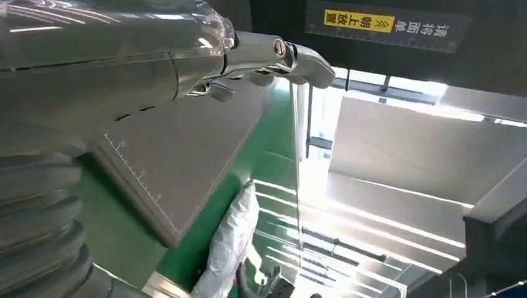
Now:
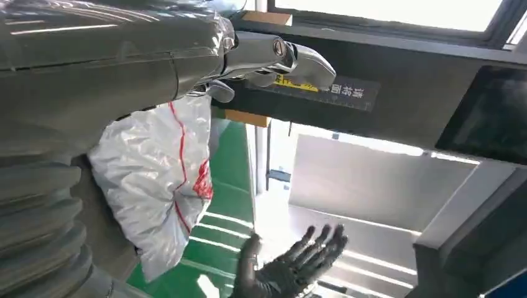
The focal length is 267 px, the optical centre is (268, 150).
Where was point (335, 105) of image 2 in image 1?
[411, 48]
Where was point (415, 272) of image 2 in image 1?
[463, 245]
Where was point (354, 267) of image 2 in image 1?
[395, 237]
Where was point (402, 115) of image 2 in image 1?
[496, 56]
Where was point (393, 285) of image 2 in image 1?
[437, 256]
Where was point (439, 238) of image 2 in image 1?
[494, 211]
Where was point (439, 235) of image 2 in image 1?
[495, 209]
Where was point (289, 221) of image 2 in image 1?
[330, 189]
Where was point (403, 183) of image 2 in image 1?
[458, 152]
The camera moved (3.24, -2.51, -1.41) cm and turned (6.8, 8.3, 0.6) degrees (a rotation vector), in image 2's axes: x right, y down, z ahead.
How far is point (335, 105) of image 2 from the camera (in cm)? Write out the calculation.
In image 1: (411, 48)
Lens distortion: small
Corrected for the turn = (411, 48) rotated by (-6.8, -8.3, -0.6) degrees = (360, 87)
Parallax in x = 360 − 335 = 25 px
Pixels from centre = 360 − 268 = 92 px
Depth = (focal length × move right − pixels from centre × move ahead) ÷ parallax = (267 × 3.24 − 92 × (-1.41)) ÷ 25 = (865.08 − (-129.72)) ÷ 25 = 994.8 ÷ 25 = 39.8 cm
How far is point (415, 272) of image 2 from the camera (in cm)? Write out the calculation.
In image 1: (463, 245)
Lens distortion: small
Corrected for the turn = (463, 245) rotated by (-6.8, -8.3, -0.6) degrees = (418, 270)
Parallax in x = 418 − 415 = 3 px, too small to triangulate
Depth by eye ≈ 290.2 cm
